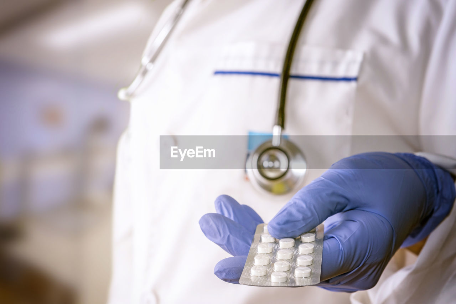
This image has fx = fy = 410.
Input: How far away does the stethoscope chest piece sit from the point where this was shot?
Output: Approx. 36 centimetres.
Input: How far away does the blister pack of pills sit from the point where this was shot?
Output: Approx. 27 centimetres.
Input: How far away does the spot at pixel 414,131 sit from the point where this was shot?
Output: Approx. 40 centimetres.
Input: How far away does the spot at pixel 265,36 sit from the point where this was shot?
Output: Approx. 39 centimetres.
